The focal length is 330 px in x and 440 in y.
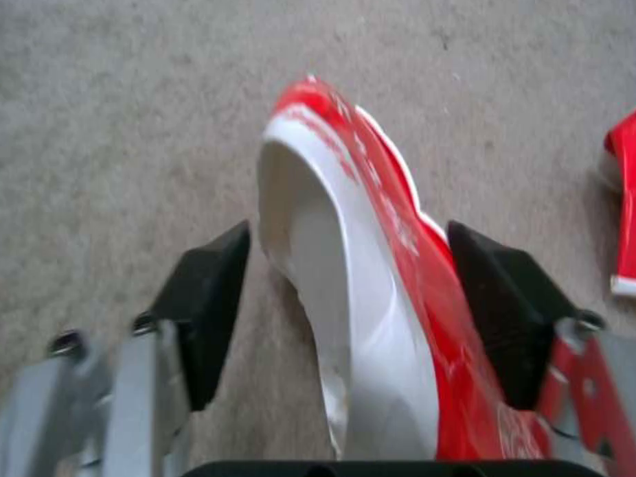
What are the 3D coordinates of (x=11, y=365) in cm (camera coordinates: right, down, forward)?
(-12.0, 3.7, 13.1)

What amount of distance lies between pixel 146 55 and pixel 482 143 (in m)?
0.217

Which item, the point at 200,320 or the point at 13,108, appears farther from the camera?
the point at 13,108

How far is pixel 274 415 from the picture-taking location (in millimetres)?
144

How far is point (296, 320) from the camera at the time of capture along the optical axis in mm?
162

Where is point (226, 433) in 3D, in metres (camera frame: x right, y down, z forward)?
(-0.038, 0.060, 0.138)

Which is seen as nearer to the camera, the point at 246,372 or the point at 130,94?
the point at 246,372

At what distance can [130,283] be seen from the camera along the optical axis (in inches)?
5.90

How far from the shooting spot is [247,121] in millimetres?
197

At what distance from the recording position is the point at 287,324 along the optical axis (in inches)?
6.31

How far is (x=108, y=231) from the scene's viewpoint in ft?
0.515

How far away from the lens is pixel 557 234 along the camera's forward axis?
0.199 metres

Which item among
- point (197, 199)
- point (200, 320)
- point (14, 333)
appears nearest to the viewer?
point (200, 320)

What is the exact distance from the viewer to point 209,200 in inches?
6.81

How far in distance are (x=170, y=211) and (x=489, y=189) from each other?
0.183m

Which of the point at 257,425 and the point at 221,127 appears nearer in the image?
the point at 257,425

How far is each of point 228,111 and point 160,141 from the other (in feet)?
0.130

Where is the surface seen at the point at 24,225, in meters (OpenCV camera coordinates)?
(-0.133, -0.004, 0.153)

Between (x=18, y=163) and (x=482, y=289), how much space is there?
208 millimetres

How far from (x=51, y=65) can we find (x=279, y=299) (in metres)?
0.163

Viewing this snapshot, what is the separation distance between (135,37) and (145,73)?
0.024 metres

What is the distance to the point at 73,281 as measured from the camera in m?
0.145

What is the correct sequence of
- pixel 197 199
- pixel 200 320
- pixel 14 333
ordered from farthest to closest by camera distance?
pixel 197 199
pixel 14 333
pixel 200 320
